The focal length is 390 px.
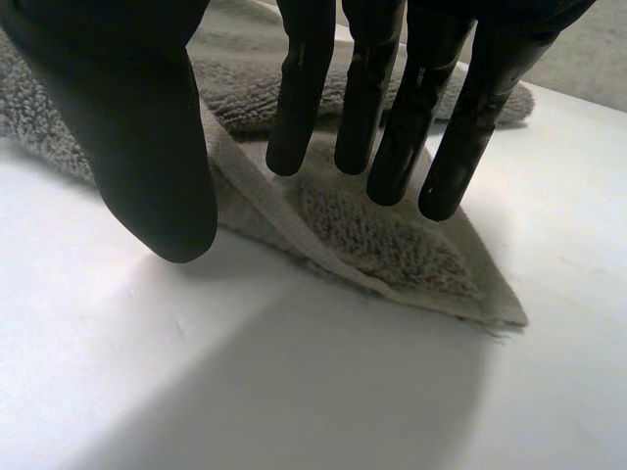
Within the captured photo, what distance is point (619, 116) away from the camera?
48.4 centimetres

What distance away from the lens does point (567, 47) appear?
533mm

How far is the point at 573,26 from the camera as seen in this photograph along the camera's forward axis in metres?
0.52
